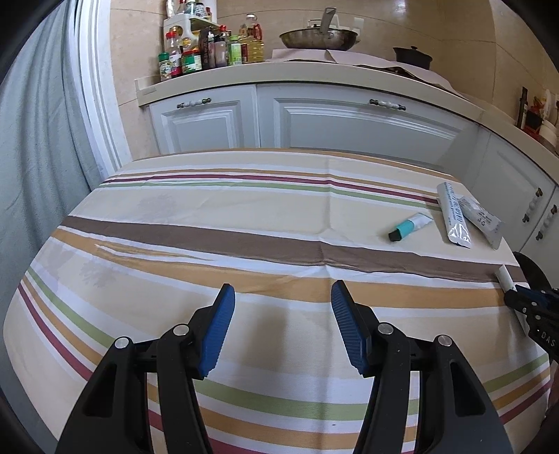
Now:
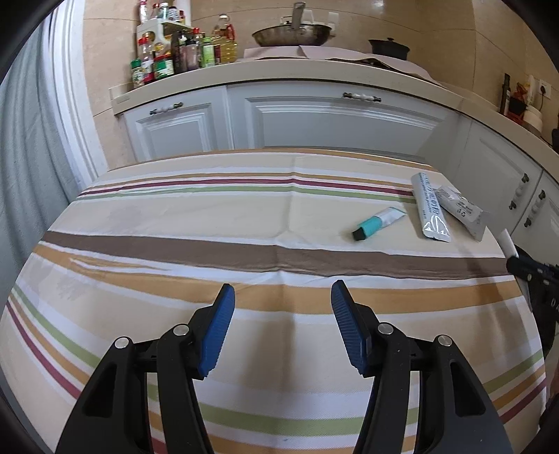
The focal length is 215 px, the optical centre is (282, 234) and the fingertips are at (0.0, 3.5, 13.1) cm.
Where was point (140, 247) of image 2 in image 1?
[178, 237]
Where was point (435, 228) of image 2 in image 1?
[459, 235]
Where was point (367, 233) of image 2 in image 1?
[402, 235]
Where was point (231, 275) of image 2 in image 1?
[277, 267]
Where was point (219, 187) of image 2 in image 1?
[257, 183]
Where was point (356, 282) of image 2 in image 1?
[394, 278]
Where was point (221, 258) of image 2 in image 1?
[267, 251]
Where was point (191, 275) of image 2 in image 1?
[237, 266]
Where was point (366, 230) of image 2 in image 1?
[401, 232]
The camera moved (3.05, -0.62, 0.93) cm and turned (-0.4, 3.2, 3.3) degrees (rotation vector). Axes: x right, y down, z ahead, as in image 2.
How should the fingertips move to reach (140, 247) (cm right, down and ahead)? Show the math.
In image 1: (178, 237)
Lens distortion: too large to triangulate
Depth ≈ 19.4 cm
Right of the camera ≈ -15.3 cm
Down from the camera ≈ 1.4 cm
Offset = (right, down, depth) - fingertips = (-15.3, 1.4, 19.4) - (0.0, 3.5, 13.1) = (-15.3, -2.1, 6.3) cm
Is that point where the fingertips would close? no
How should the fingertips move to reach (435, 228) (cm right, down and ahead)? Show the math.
In image 1: (459, 235)
Lens distortion: too large to triangulate
Depth ≈ 19.6 cm
Right of the camera ≈ 17.2 cm
Down from the camera ≈ -0.6 cm
Offset = (right, down, depth) - fingertips = (17.2, -0.6, 19.6) - (0.0, 3.5, 13.1) = (17.2, -4.1, 6.5) cm
Is that point where the fingertips would close? no
